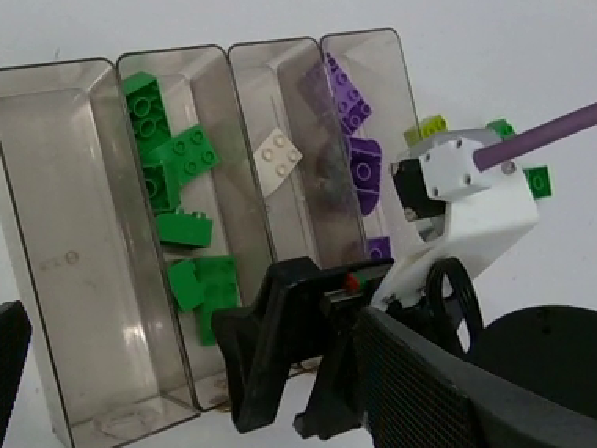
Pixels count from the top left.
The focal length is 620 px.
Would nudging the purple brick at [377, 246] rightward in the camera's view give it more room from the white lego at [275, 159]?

Yes

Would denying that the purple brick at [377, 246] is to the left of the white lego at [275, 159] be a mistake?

No

